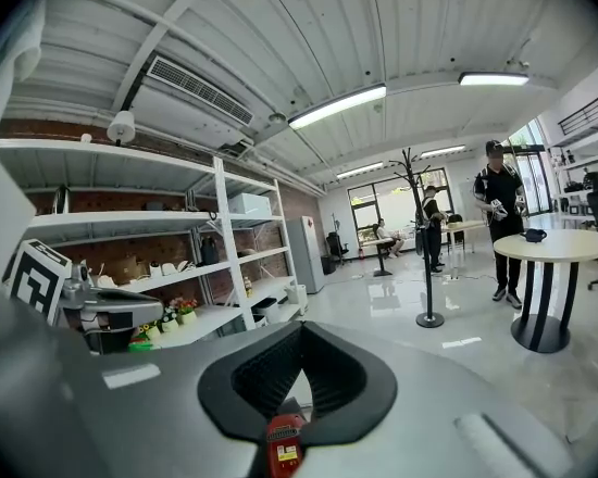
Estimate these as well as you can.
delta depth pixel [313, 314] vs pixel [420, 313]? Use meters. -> roughly 0.70 metres
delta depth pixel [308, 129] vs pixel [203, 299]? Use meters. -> roughly 0.91 metres
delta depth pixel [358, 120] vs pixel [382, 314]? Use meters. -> roughly 0.65 metres
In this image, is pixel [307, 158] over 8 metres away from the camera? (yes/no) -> no
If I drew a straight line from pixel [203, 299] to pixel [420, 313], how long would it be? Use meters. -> roughly 2.38 metres
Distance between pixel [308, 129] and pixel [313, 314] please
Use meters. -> roughly 2.92 metres
